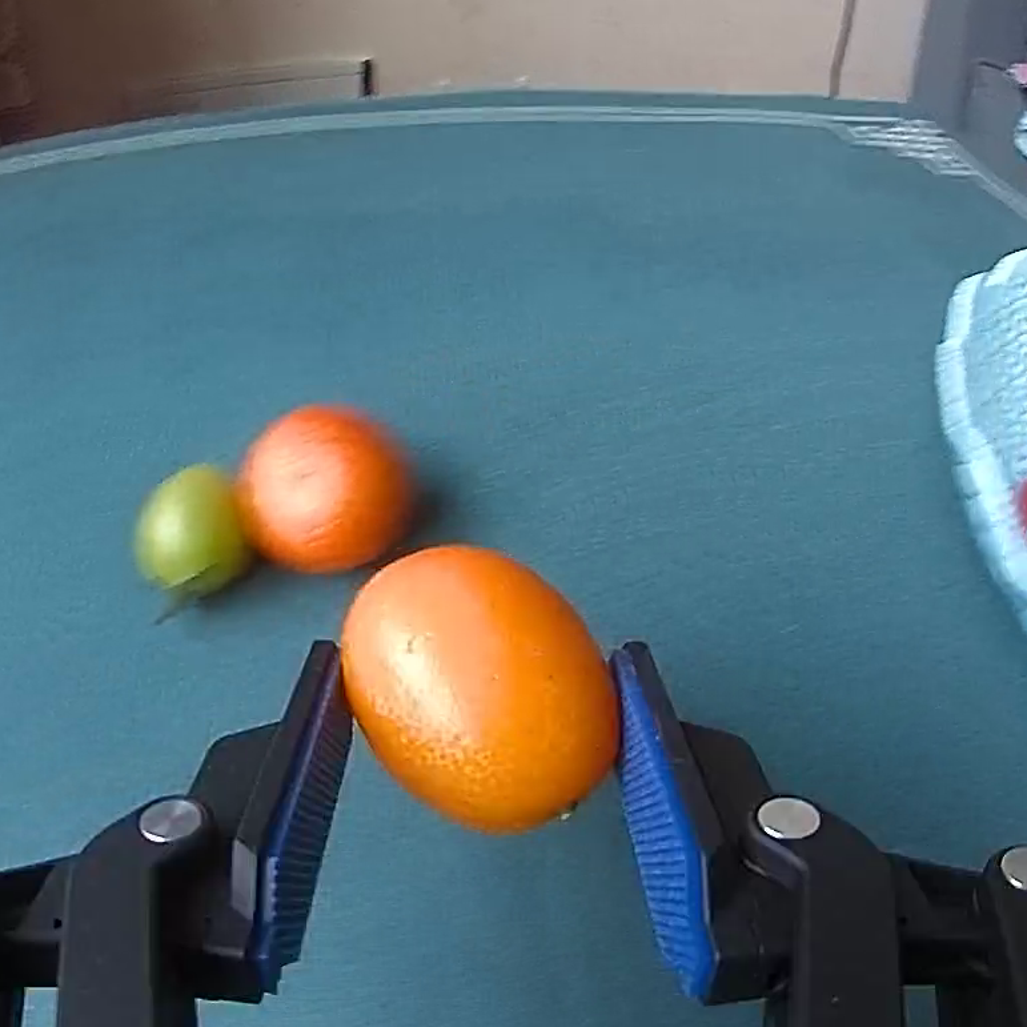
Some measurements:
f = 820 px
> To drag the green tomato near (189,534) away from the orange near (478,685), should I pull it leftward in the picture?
Yes.
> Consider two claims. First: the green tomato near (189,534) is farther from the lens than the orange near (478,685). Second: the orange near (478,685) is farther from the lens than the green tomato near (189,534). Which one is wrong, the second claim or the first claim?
The second claim.
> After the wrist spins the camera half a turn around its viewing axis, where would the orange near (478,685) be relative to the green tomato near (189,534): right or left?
Left.
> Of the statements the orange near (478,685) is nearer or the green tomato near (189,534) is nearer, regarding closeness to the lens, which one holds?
The orange is nearer.
